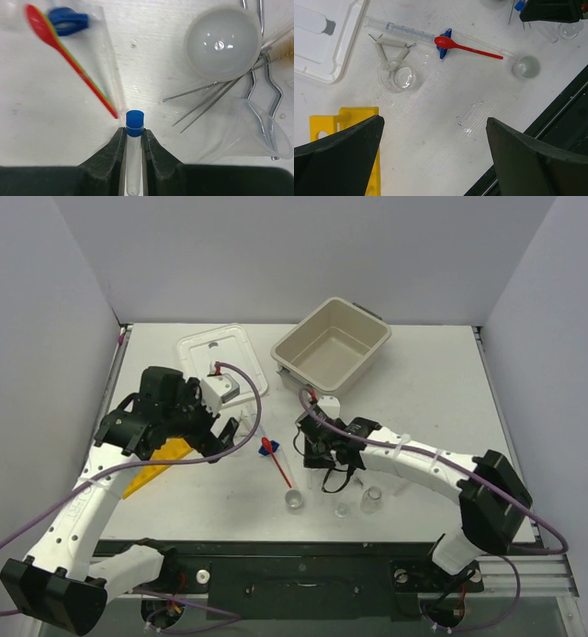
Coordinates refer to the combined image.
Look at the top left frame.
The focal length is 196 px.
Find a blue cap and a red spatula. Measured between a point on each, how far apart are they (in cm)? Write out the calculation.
Blue cap: pixel (134, 122), depth ~ 13.4 cm
Red spatula: pixel (70, 58), depth ~ 19.4 cm
Difference in the image plane ~ 8.8 cm
Depth difference = 19.4 - 13.4 = 6.0 cm
Total distance = sqrt(difference in the image plane**2 + depth difference**2) = sqrt(8.8**2 + 6.0**2) = 10.7 cm
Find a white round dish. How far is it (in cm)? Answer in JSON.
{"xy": [223, 42], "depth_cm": 17.7}
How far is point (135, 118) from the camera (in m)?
0.13
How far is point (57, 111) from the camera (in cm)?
26.3
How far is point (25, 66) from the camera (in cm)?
25.2
